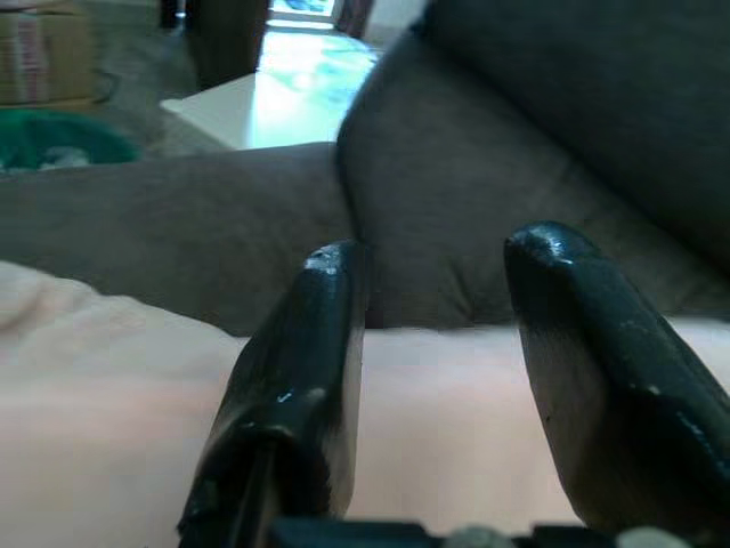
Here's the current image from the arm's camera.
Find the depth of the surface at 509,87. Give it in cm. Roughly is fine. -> about 46 centimetres
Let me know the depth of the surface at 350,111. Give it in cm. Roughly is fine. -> about 56 centimetres
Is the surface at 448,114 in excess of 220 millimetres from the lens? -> yes
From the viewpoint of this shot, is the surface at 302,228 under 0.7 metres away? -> yes
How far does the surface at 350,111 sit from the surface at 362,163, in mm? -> about 79 millimetres
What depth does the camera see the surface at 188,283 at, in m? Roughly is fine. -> about 0.40 metres
